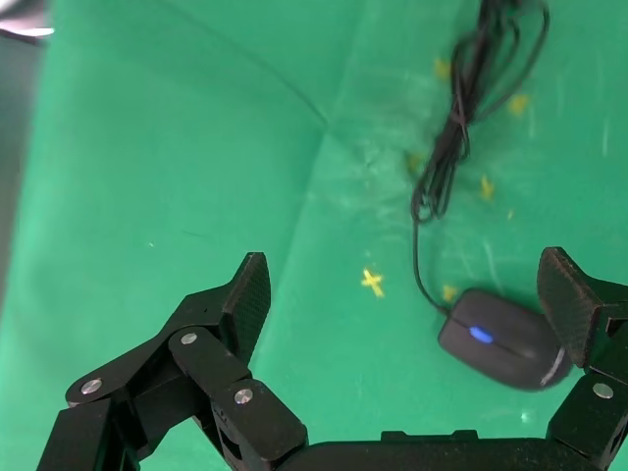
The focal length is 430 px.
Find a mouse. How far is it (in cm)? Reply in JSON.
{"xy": [500, 339], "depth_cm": 28.7}
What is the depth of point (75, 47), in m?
0.219
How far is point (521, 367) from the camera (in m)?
0.288
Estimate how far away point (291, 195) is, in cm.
26.3
